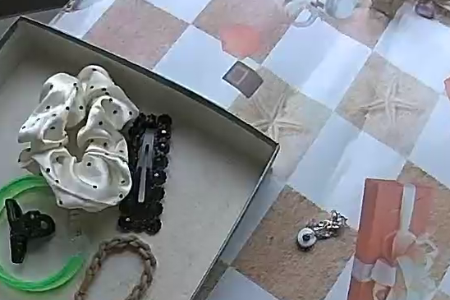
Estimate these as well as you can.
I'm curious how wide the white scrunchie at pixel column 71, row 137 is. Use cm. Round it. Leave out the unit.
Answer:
7
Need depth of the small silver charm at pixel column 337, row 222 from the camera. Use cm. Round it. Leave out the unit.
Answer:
32
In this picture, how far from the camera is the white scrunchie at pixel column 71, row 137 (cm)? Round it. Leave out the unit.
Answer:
32
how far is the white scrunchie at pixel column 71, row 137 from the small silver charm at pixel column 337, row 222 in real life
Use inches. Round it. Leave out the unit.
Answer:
7
